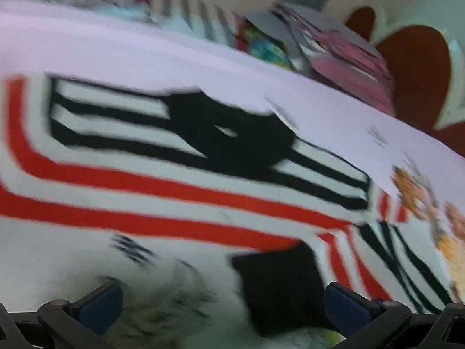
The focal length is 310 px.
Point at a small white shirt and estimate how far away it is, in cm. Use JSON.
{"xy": [151, 189], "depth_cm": 21.9}
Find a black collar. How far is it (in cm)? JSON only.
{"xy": [236, 131], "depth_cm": 31.5}
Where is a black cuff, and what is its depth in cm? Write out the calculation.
Location: (277, 291)
Edge pixels: (272, 250), (289, 331)
Span in pixels = sqrt((289 - 272)^2 + (331 - 250)^2) = 83 px
Physical span ≈ 6.3 cm
Depth = focal length * physical span / span in pixels = 310 * 6.3 / 83 = 23.5 cm
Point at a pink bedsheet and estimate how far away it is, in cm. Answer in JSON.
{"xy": [142, 46], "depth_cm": 34.9}
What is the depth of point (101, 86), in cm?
27.2
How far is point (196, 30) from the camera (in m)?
1.128
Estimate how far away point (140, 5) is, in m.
0.981
